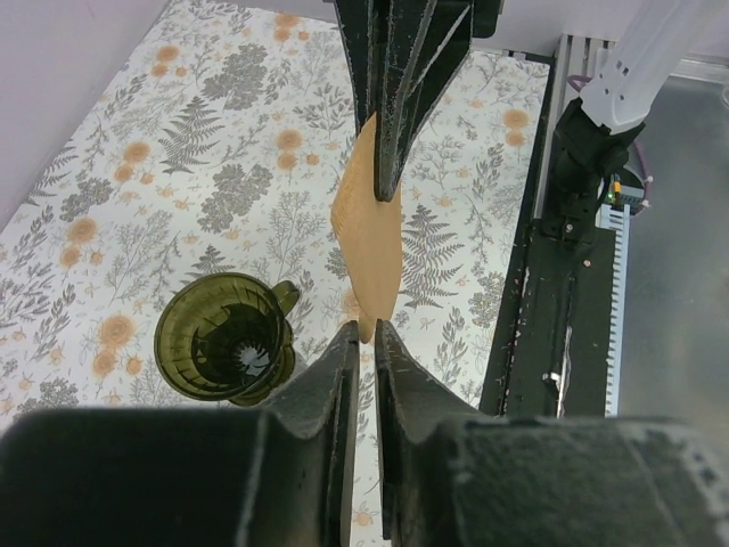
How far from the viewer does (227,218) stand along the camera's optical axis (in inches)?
25.17

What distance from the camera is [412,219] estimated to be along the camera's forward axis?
630 mm

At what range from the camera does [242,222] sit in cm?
63.5

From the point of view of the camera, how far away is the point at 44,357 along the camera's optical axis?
0.56 metres

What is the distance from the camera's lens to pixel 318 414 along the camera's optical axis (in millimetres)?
74

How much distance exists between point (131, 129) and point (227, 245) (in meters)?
0.28

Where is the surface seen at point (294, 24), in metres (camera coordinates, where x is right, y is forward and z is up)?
(-0.139, 0.801, 0.452)

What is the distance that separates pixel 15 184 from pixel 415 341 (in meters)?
0.62

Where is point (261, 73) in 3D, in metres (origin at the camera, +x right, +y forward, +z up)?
(-0.187, 0.753, 0.342)

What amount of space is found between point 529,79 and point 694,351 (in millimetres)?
479

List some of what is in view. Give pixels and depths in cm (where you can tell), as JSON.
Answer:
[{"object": "coffee filter", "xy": [370, 246]}, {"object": "dripper", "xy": [224, 340], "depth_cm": 41.6}]

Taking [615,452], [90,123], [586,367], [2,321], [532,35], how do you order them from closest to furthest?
[615,452]
[586,367]
[2,321]
[90,123]
[532,35]

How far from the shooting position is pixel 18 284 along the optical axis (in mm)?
605

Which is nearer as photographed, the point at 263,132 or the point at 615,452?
the point at 615,452

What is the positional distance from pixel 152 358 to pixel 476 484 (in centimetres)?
60.8

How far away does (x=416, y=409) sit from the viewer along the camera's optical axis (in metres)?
0.08

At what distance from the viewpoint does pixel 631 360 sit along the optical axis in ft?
1.77
